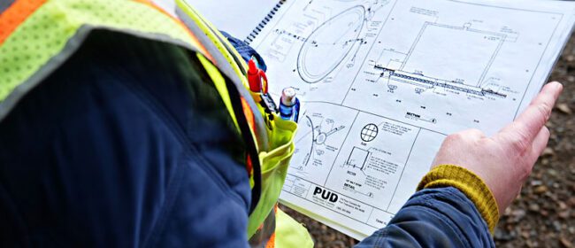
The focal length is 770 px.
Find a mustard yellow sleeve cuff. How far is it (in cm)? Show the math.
Pixel: (465, 188)
Edges: (433, 169), (498, 211)
Apparent size = √((498 − 433)² + (211 − 169)²) = 77 px
Actual size ≈ 8.5 cm
Distance from the camera = focal length × actual size ÷ apparent size = 770 × 8.5 ÷ 77 = 85.0 cm
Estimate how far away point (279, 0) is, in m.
1.117
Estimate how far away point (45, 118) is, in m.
0.612
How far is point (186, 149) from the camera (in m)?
0.655
